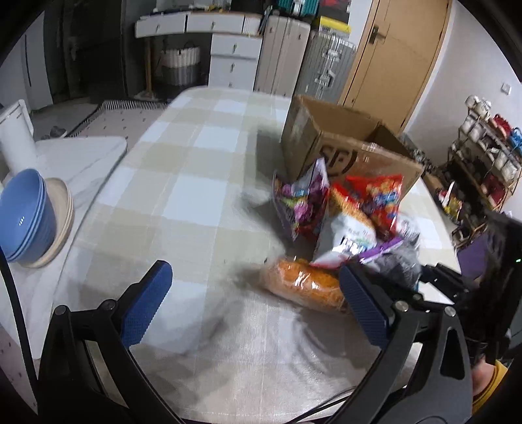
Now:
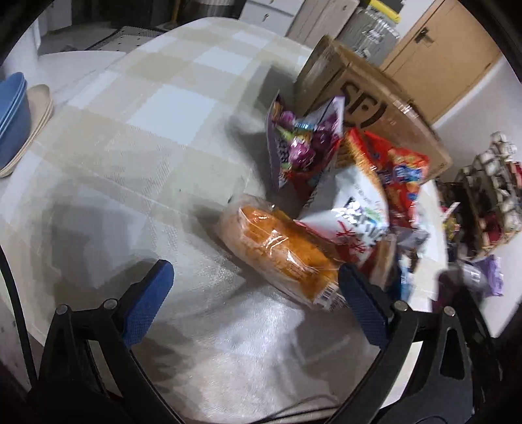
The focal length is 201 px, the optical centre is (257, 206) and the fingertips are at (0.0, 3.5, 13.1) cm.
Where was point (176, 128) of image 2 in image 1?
[204, 214]
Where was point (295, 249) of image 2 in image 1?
[316, 280]
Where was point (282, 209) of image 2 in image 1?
[300, 257]
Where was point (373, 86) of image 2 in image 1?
[342, 142]
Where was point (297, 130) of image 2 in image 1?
[296, 197]
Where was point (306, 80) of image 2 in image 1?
[290, 143]
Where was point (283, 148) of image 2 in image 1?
[289, 213]
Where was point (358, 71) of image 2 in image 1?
[329, 136]
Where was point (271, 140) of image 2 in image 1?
[279, 209]
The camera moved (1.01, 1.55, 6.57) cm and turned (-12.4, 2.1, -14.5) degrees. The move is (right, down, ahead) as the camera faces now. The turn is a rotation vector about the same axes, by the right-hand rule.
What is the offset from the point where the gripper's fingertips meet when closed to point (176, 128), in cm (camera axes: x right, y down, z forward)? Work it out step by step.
Match in image 1: (204, 214)
Lens distortion: too large to triangulate
Depth ≈ 17.7 cm
Right of the camera ≈ -8.0 cm
Down from the camera ≈ -7.7 cm
Offset = (right, down, depth) - fingertips = (-8.0, -7.7, 17.7) - (0.0, 3.5, 13.1) = (-8.0, -11.2, 4.6) cm
Would the fingertips close on that exact spot? no
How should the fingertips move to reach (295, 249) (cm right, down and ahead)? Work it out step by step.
Match in image 1: (316, 280)
Lens distortion: small
Without the rotation = (316, 280) rotated by (12.4, -2.1, 14.5) degrees = (291, 244)
Disparity in y = 244 - 249 = -5 px, too small to triangulate
Depth ≈ 12.6 cm
Right of the camera ≈ 2.5 cm
Down from the camera ≈ 2.8 cm
Offset = (right, down, depth) - fingertips = (2.5, 2.8, 12.6) - (0.0, 3.5, 13.1) = (2.5, -0.7, -0.5) cm
Would the fingertips close on that exact spot? maybe
